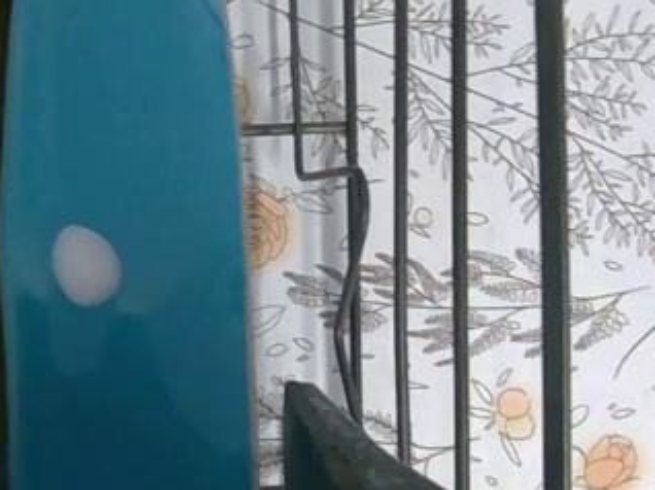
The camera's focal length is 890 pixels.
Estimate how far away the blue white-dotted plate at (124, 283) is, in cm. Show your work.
True size ~ 2.4 cm
Edge pixels: (3, 302), (246, 291)
Apparent size = sqrt((246 - 3)**2 + (302 - 291)**2) = 243 px
Depth = focal length * true size / apparent size = 890 * 2.4 / 243 = 8.8 cm
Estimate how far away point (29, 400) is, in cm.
8.4
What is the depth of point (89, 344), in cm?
8.5
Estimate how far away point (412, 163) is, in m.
0.279
